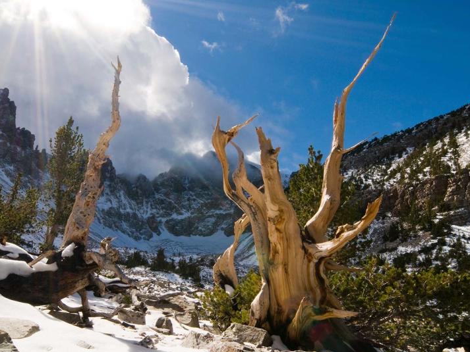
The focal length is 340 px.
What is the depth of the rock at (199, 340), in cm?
417.2
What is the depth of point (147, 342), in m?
3.521
